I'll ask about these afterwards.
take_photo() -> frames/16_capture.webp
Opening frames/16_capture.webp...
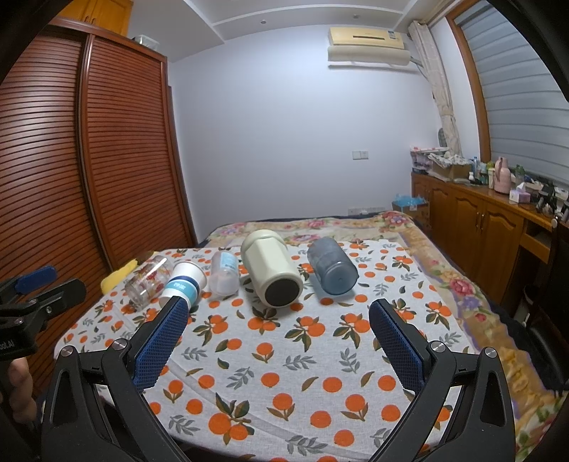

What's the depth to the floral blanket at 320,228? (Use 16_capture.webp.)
141 centimeters from the camera.
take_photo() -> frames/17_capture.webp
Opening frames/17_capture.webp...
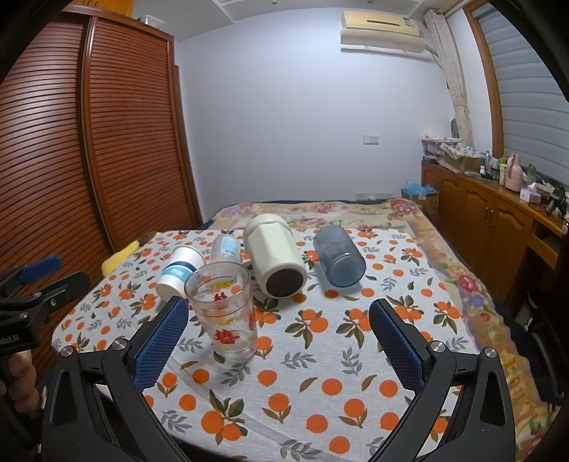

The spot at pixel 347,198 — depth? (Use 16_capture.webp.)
Roughly 223 centimeters from the viewpoint.
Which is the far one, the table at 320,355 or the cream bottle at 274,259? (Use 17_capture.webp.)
Looks like the cream bottle.
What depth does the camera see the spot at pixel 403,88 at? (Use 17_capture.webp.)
Close to 160 centimeters.
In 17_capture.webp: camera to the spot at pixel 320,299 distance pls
Estimated at 30 centimeters.
